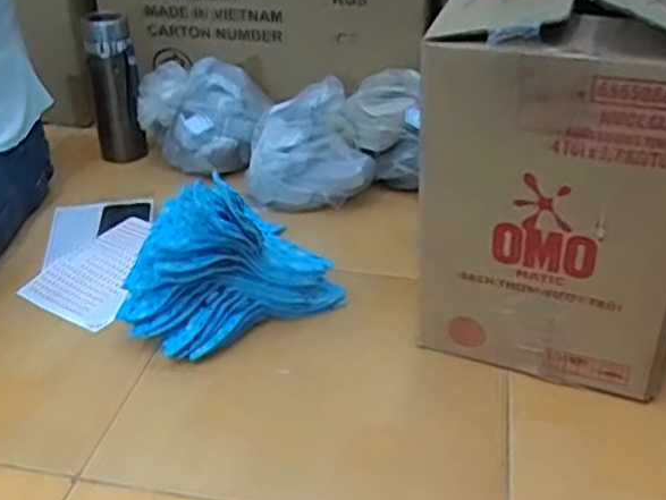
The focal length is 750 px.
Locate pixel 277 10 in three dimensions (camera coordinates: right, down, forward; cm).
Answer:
(-9.9, -42.4, 132.5)

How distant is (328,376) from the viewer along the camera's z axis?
0.85 meters

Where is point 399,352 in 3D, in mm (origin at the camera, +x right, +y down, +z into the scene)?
(78, 119, 877)

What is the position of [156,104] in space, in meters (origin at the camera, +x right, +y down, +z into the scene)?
(-0.291, -0.239, 1.230)

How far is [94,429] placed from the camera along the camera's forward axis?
2.557ft

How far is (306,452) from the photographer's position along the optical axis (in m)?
0.76

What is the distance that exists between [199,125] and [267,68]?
22.8cm

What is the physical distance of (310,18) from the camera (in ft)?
4.33

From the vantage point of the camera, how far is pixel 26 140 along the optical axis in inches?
44.48

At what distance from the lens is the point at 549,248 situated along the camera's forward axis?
72.5cm

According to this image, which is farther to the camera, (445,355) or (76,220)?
(76,220)

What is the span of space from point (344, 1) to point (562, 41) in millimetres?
735

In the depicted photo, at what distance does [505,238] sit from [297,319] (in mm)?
290

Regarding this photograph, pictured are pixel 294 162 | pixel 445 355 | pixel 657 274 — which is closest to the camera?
pixel 657 274

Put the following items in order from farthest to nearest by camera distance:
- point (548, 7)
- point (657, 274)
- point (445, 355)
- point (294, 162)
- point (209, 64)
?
point (209, 64) → point (294, 162) → point (445, 355) → point (657, 274) → point (548, 7)

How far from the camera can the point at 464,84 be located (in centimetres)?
68.3

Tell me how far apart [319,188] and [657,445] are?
588 millimetres

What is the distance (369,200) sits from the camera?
3.810 ft

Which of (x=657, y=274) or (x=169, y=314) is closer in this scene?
(x=657, y=274)

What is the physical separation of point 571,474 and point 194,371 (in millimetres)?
406

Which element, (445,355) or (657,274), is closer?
(657,274)

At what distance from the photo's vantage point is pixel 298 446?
30.21 inches

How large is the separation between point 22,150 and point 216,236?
455 millimetres
